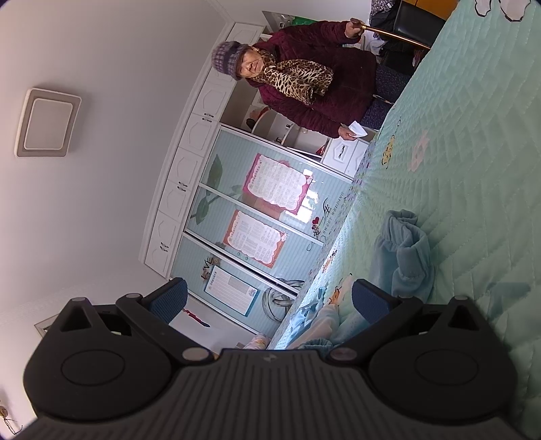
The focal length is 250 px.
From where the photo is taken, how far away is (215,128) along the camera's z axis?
2.659m

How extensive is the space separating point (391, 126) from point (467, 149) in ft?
1.558

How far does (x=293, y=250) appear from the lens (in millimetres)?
2661

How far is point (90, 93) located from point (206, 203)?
5.813ft

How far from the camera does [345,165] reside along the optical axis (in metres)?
2.364

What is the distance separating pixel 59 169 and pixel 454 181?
231.9cm

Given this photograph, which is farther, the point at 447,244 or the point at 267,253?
the point at 267,253

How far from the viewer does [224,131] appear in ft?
8.686

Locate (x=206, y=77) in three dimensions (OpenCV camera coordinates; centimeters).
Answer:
(-75.1, -169.0, 258.1)

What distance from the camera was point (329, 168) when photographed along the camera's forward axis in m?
2.418

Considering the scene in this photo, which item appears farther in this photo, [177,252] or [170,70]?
[177,252]

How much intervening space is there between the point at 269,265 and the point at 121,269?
6.210 ft

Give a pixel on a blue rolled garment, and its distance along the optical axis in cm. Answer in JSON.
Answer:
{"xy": [404, 255], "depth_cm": 12.6}

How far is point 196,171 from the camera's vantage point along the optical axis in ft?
9.164

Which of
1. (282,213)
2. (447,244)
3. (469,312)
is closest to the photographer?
(469,312)

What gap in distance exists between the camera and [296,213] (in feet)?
8.485

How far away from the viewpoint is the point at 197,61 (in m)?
2.404

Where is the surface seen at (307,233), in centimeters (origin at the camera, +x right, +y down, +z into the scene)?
(38.7, 13.4, 258.6)
